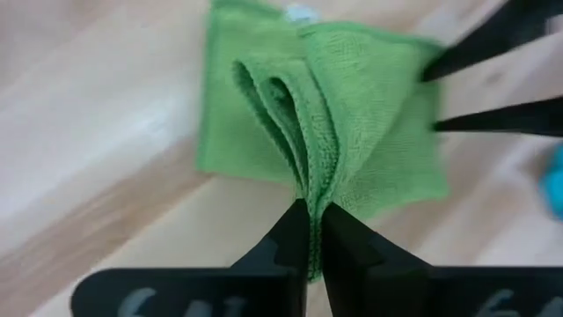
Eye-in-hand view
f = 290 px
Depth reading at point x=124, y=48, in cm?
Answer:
roughly 15.3 cm
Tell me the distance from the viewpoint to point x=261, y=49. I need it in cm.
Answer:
roughly 16.5 cm
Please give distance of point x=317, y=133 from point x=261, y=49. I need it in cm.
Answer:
roughly 7.5 cm
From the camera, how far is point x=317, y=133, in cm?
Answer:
roughly 11.8 cm
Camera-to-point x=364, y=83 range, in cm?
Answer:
roughly 14.4 cm
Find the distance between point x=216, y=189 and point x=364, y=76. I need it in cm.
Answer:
roughly 10.2 cm
